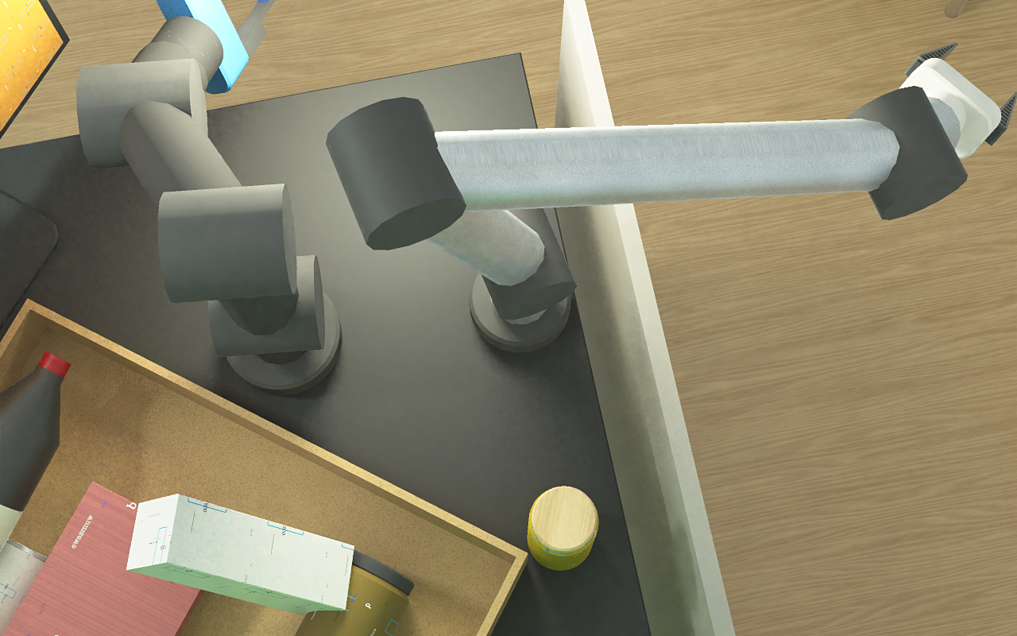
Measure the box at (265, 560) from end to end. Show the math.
Physical size ≈ 22.2 cm
Edge pixels: (134, 527), (349, 582)
Apparent size = √((349 - 134)² + (582 - 527)²) = 222 px
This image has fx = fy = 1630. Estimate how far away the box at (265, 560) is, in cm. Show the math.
Distance = focal length × physical size / apparent size = 1630 × 22.2 / 222 = 163.0 cm
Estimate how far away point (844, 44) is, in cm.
291.9
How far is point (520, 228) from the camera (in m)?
1.552
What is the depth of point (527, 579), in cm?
173.6
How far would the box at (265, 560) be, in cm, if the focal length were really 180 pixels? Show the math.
Distance = focal length × physical size / apparent size = 180 × 22.2 / 222 = 18.0 cm
